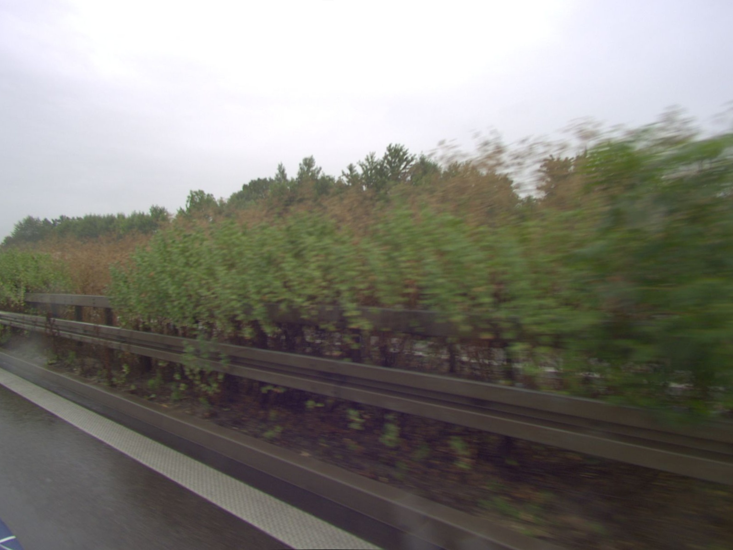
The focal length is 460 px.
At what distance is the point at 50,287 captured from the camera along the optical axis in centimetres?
908

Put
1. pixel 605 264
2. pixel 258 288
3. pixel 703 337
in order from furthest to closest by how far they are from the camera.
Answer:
pixel 258 288 > pixel 605 264 > pixel 703 337

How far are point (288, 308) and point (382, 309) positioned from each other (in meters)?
1.02

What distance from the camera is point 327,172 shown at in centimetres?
360

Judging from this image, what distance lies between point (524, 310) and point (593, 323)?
0.35m

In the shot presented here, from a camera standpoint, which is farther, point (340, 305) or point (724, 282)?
point (340, 305)

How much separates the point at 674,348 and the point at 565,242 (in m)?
0.87

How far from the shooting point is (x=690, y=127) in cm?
252

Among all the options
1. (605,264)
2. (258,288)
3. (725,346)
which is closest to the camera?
(725,346)

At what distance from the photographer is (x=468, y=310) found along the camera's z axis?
2.96 meters

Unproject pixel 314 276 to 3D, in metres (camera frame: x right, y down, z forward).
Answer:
(-0.42, 0.01, 3.69)

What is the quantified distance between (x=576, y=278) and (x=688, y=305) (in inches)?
23.9

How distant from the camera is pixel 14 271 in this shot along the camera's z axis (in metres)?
9.76

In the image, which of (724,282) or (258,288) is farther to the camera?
(258,288)

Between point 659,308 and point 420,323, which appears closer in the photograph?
point 659,308

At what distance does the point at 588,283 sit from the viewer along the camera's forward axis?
8.80ft

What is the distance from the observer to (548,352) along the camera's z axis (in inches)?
103

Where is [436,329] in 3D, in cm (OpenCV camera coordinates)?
(48, 36, 319)

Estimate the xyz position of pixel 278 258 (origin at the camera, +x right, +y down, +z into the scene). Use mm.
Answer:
(-821, -150, 4177)

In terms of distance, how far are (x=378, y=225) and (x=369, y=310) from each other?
0.73 meters

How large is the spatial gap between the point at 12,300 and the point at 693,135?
476 inches

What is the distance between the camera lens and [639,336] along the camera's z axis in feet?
8.19

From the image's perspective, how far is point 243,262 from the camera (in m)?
4.82
